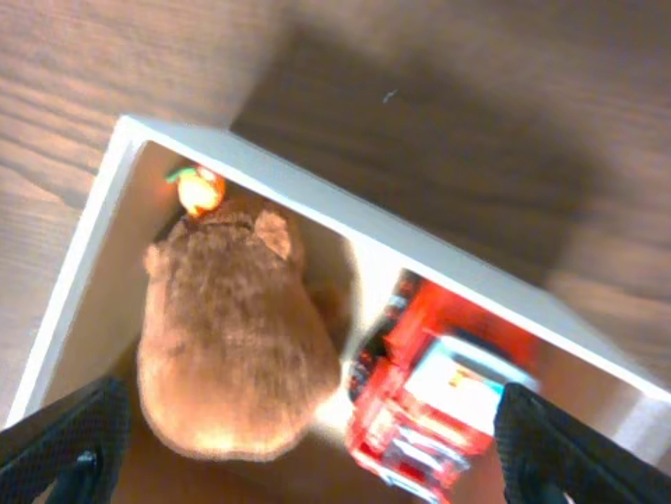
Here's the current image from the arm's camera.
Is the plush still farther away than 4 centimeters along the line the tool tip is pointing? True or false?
true
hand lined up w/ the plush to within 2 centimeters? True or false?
false
